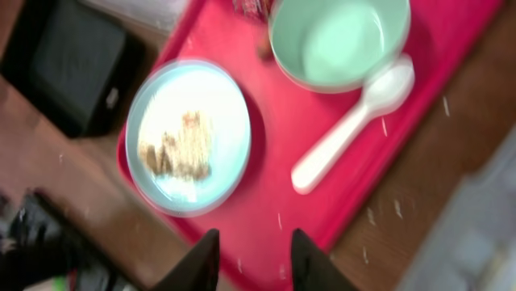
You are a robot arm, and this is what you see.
<question>Sighting down the gripper, is the pale blue plate at pixel (x=197, y=86) within 1.8 in of that line?</question>
<answer>Nope</answer>
<question>Along the line the hand is pointing, how far ahead of the fingertips does the pale blue plate at pixel (x=197, y=86) lie in inches? Roughly is fine.</question>
<answer>10 in</answer>
